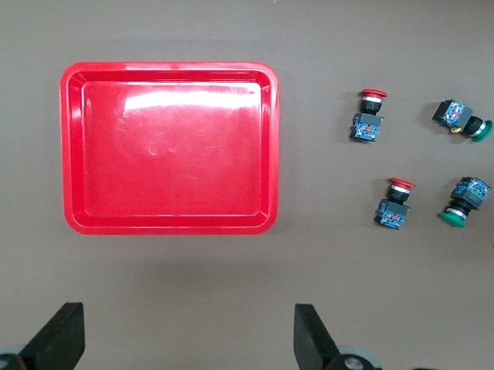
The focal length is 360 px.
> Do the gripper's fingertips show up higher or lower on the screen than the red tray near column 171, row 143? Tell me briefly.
In the photo, the gripper's fingertips appear lower than the red tray near column 171, row 143.
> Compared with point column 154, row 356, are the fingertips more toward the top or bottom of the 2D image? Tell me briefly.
The fingertips are nearer the top of the 2D image than point column 154, row 356.
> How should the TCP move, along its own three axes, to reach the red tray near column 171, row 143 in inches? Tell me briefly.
The fingertips need to go 2.2 inches left, 3.2 inches up and 16.2 inches forward.
